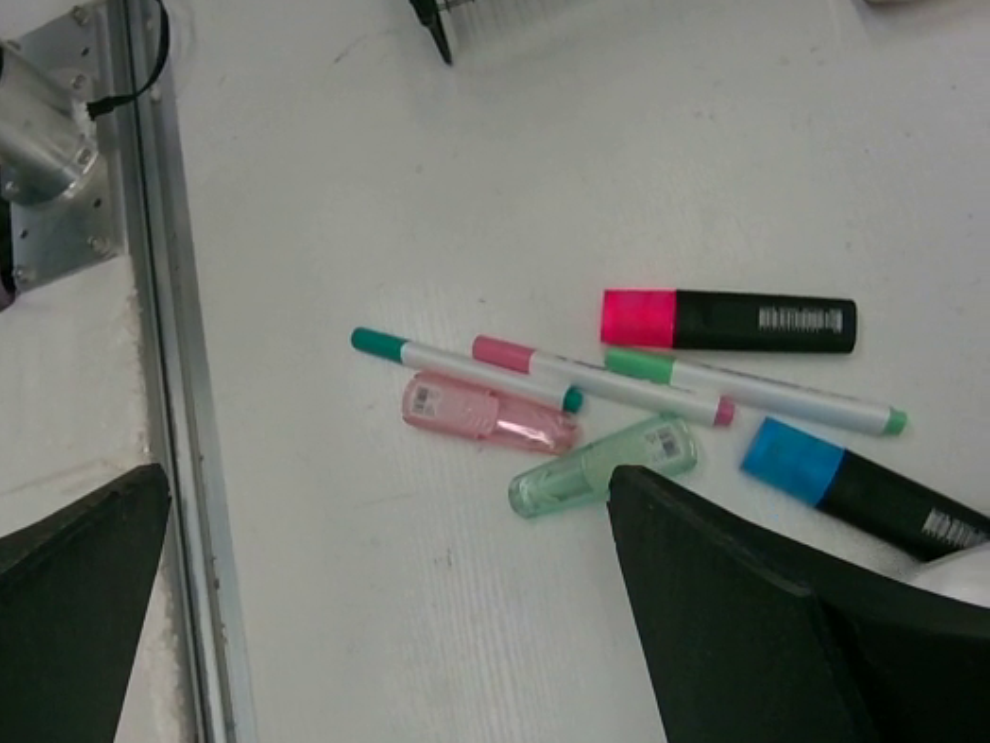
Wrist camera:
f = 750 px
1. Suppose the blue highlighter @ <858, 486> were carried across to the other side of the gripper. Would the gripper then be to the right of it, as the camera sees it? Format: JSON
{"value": "yes"}
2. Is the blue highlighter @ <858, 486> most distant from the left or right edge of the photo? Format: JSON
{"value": "left"}
